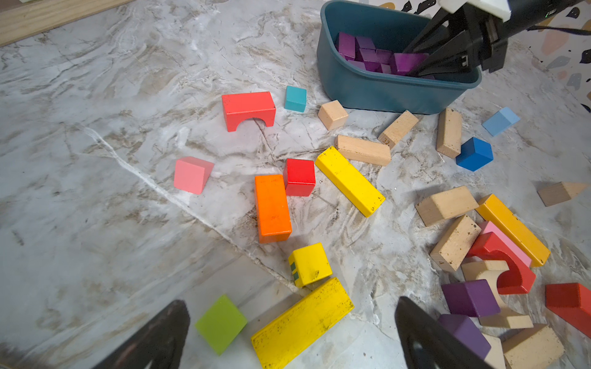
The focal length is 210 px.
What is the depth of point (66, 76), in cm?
23.4
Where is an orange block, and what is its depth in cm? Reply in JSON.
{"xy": [274, 219], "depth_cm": 18.7}
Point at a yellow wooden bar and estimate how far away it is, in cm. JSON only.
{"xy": [493, 210], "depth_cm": 26.8}
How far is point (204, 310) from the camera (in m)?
0.172
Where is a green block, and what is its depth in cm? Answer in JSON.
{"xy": [222, 322], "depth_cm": 16.3}
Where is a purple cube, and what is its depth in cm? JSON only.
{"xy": [458, 324], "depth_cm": 19.3}
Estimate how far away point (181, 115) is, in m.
0.244
